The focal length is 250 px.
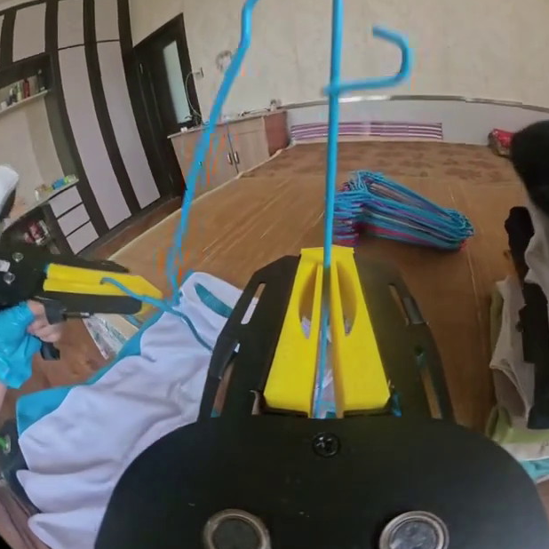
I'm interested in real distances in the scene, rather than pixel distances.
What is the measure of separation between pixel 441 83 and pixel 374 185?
1.560 metres

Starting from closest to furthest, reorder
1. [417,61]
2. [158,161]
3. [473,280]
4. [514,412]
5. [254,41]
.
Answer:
[514,412], [473,280], [417,61], [254,41], [158,161]

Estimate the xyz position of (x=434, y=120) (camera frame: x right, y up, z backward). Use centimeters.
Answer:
(122.2, 121.9, -143.2)

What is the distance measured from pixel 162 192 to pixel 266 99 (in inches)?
83.83

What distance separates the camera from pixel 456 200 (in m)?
0.733

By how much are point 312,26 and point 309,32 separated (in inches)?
2.43

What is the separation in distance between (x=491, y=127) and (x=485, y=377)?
208.3 centimetres

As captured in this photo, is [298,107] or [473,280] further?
[298,107]

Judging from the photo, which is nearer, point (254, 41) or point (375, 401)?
point (375, 401)

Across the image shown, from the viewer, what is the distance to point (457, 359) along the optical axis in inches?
12.90

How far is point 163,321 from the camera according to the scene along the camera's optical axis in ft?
1.752

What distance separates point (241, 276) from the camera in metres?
0.642

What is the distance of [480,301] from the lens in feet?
1.290

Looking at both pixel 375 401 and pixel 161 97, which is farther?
pixel 161 97

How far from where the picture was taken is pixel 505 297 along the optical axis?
0.314 meters

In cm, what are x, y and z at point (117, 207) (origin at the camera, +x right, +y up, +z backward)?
(-205.8, 79.1, -285.3)

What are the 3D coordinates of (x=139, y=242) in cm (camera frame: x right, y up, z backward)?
(-58.2, 12.0, -99.2)

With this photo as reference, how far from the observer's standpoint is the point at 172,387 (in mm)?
409

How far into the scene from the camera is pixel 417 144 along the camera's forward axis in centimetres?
148.8

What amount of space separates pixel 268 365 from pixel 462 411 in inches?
14.76

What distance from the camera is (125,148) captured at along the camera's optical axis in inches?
107.73

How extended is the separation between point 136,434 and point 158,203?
362.5cm

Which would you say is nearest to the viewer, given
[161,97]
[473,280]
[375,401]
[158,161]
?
[375,401]
